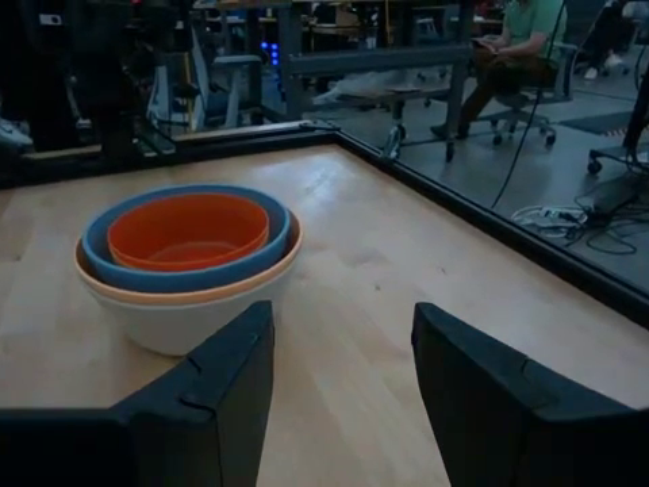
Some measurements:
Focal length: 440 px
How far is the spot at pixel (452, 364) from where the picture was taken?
around 8.1 cm
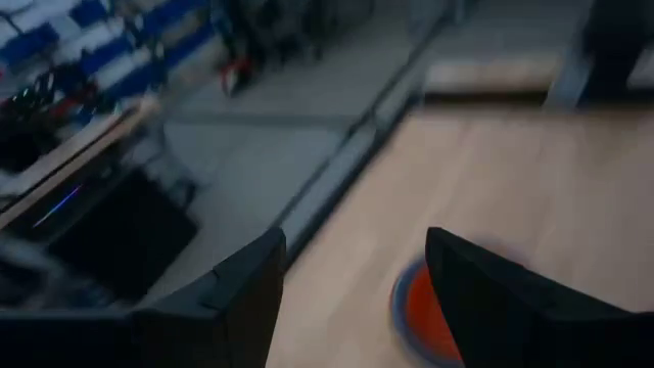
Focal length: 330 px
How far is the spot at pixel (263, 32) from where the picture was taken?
around 342.0 cm
